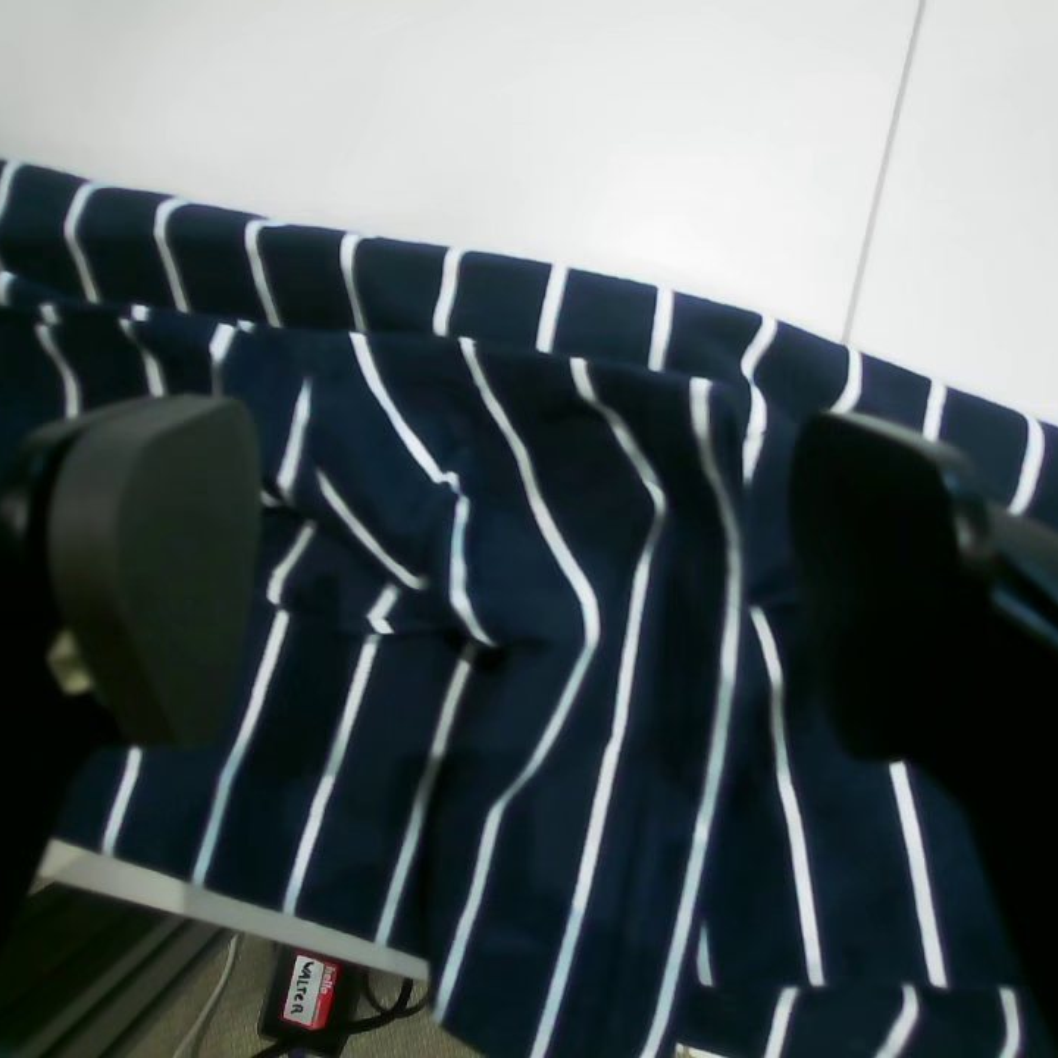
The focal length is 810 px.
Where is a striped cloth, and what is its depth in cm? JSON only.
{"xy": [529, 783], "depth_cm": 21.9}
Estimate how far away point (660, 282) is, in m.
0.230
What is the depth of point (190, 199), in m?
0.236
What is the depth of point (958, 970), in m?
0.211
